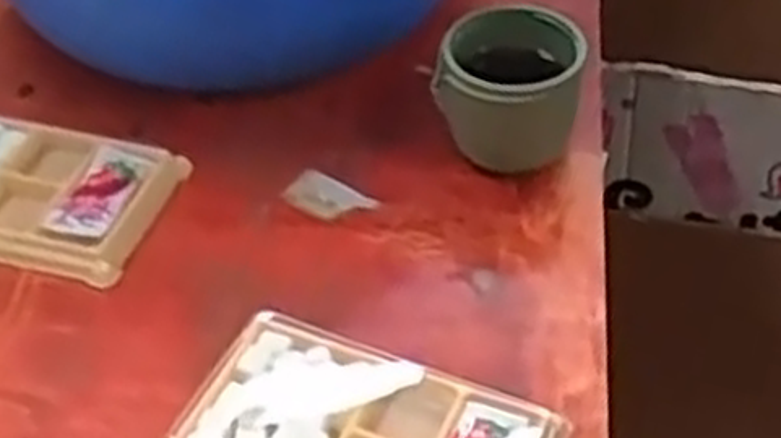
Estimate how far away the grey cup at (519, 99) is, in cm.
58.2
